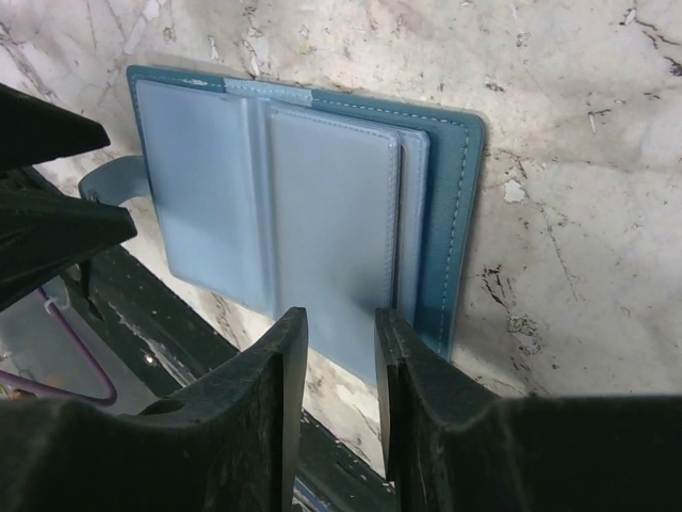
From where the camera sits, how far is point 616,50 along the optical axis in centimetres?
9.4

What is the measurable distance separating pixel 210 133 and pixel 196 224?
46 millimetres

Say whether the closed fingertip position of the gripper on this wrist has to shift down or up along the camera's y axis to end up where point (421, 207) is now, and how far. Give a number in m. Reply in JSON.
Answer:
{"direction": "up", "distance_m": 0.033}

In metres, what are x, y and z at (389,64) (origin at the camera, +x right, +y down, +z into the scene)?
(0.014, -0.055, 0.131)

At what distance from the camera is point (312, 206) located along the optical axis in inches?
6.36

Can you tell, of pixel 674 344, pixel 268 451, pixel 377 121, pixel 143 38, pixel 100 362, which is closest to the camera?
pixel 268 451

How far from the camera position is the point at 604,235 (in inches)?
4.30

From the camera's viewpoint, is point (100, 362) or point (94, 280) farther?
point (100, 362)

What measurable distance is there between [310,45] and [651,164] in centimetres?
10.3

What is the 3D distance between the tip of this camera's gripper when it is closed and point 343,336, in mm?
31

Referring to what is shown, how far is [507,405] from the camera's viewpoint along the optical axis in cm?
3.3

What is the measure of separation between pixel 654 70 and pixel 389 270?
0.087m

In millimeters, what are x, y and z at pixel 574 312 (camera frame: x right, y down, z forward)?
(63, 15, 121)

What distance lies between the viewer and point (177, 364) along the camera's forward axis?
0.316 metres

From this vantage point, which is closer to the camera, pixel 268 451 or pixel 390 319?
pixel 268 451

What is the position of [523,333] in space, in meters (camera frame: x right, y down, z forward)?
(0.054, 0.023, 0.134)

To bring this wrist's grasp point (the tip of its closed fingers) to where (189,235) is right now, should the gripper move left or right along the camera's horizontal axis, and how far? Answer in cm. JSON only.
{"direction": "left", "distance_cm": 7.1}

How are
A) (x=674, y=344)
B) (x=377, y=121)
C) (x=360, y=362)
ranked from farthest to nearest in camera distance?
1. (x=360, y=362)
2. (x=377, y=121)
3. (x=674, y=344)

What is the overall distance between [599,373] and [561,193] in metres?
0.052

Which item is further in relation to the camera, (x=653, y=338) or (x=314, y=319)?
(x=314, y=319)

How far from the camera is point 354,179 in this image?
0.477 ft

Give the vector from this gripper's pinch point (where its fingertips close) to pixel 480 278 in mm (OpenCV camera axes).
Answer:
(41, -12, -12)

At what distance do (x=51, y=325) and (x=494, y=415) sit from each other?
0.571 metres

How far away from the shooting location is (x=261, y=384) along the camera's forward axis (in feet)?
0.280

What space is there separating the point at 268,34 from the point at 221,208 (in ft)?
0.237

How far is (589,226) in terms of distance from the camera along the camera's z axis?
4.37 inches

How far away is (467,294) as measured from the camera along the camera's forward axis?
0.143 m
